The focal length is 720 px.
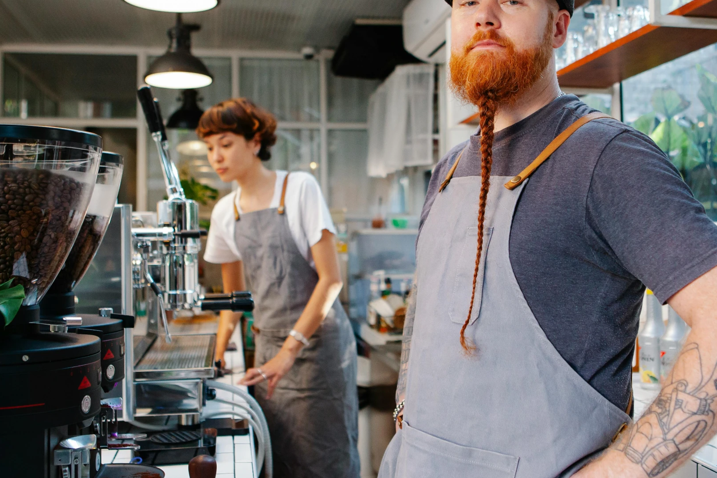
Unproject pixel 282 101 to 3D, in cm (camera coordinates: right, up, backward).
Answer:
(-64, 118, -617)

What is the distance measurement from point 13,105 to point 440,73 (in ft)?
11.8

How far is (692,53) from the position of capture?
6.79ft

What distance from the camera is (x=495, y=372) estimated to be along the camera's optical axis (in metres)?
0.95

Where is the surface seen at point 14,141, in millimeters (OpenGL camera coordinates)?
(-402, 115, -873)

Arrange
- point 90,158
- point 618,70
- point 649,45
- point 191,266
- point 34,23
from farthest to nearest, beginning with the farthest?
point 34,23, point 618,70, point 649,45, point 191,266, point 90,158

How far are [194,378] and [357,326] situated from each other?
3.15 m

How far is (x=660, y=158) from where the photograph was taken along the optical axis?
86 cm

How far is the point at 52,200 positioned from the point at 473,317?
0.56m

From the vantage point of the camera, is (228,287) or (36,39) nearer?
(228,287)

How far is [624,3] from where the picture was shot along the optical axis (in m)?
2.44

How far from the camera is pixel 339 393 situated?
2.31m

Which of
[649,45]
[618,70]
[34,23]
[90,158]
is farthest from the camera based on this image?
[34,23]

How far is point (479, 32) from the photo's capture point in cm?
105

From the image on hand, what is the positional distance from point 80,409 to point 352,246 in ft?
13.8

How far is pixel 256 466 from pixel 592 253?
38.6 inches

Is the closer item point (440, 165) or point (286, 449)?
point (440, 165)

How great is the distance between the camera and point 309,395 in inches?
89.4

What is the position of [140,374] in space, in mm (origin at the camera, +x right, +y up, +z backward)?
(-471, -294, -1611)

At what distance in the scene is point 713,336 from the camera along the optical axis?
77 centimetres

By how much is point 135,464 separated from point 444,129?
3215mm

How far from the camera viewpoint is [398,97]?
4.72 m
